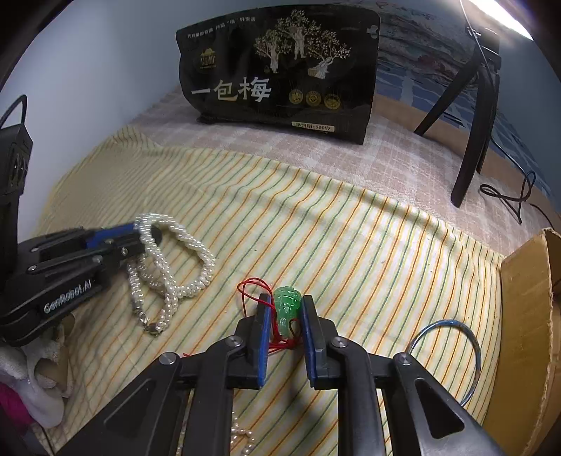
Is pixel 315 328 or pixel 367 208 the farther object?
pixel 367 208

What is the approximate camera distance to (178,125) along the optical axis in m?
0.256

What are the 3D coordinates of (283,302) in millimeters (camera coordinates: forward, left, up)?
(118, -1, -33)

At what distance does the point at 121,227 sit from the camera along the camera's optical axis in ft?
0.430

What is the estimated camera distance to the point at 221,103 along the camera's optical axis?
0.709 feet

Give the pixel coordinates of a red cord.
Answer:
[252,288]

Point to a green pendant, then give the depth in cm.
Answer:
[286, 305], 11.7 cm

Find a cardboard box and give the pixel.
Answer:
(526, 316)

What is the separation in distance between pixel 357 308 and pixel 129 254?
0.506 ft

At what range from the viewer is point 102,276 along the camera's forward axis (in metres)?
0.090

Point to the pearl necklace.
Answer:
[175, 260]

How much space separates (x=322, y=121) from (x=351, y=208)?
109 mm

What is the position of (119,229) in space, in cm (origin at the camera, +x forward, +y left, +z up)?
(12.7, 12.1, 1.0)

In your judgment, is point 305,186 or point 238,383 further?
point 305,186

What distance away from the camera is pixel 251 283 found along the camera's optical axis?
0.132m

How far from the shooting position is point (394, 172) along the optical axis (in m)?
0.179

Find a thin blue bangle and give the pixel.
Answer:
(452,351)

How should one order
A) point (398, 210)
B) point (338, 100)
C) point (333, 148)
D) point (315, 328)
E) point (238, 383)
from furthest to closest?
point (333, 148), point (338, 100), point (398, 210), point (315, 328), point (238, 383)

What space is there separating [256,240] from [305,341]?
0.265 feet

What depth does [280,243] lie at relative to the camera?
5.67 inches

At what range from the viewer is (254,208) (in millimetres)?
160

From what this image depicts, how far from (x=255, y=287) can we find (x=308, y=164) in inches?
4.74
